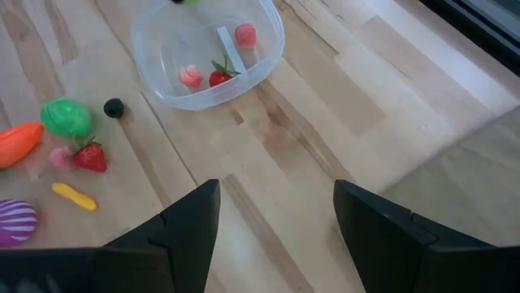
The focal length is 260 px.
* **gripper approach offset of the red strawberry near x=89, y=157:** 18.3 cm
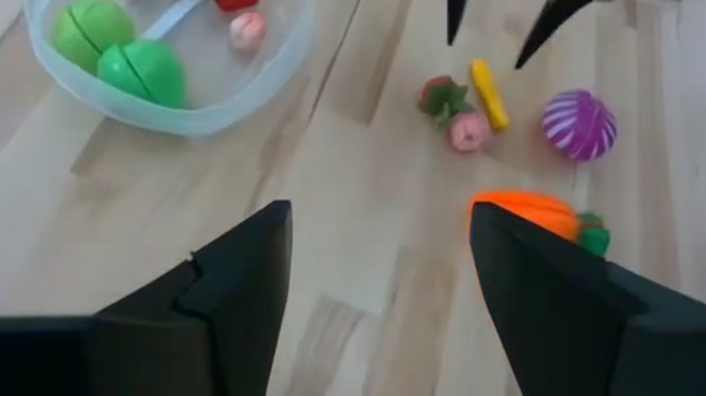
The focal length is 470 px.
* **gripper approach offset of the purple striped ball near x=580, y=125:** 23.3 cm
